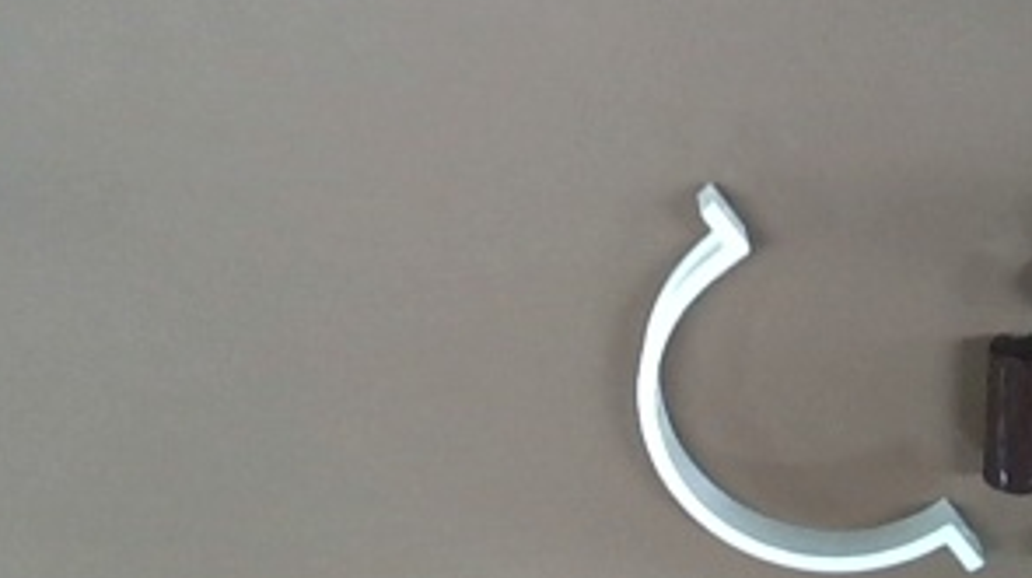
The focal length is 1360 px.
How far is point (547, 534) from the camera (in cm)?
61.4
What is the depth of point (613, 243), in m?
0.568
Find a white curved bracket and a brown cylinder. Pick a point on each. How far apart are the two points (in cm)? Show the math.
White curved bracket: at (771, 537), depth ≈ 58.9 cm
Brown cylinder: at (1026, 362), depth ≈ 54.1 cm
Gap across the image ≈ 12.6 cm
Depth gap = 58.9 - 54.1 = 4.8 cm
Straight-line distance = sqrt(gap across the image^2 + depth gap^2) = sqrt(12.6^2 + 4.8^2) = 13.5 cm
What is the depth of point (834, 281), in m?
0.565
